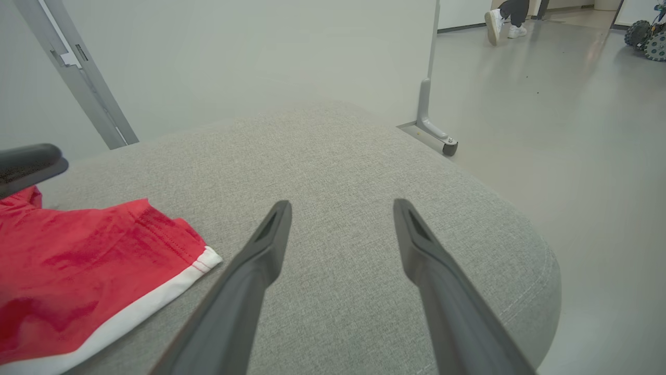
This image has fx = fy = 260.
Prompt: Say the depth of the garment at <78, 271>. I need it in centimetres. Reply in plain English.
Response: Relative to the camera, the garment at <78, 271> sits at a depth of 20.0 cm.

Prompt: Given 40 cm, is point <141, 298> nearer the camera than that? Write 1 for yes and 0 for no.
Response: 1

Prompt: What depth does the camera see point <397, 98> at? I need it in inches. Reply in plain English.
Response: Looking through the camera, point <397, 98> is about 37.9 in away.

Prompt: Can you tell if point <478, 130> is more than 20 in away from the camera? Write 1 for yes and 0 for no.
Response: 1

